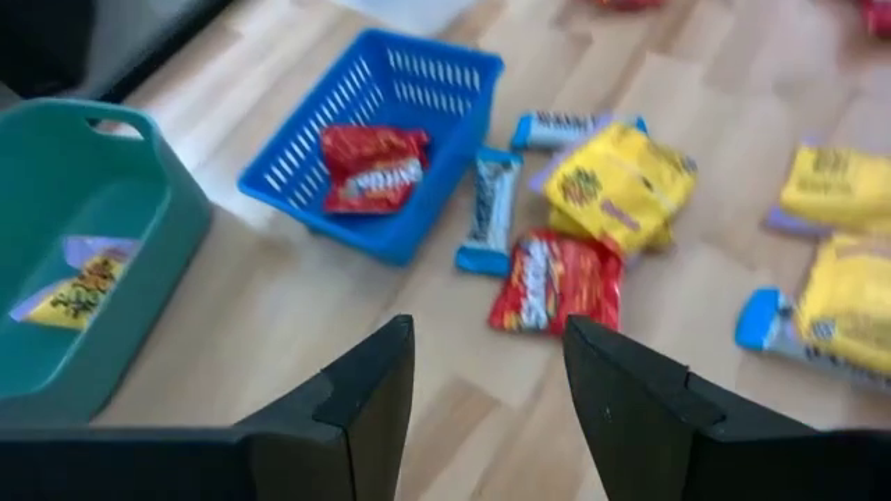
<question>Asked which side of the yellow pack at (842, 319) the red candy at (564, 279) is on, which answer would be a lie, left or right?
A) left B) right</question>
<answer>B</answer>
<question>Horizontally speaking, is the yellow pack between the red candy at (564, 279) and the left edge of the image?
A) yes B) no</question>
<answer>B</answer>
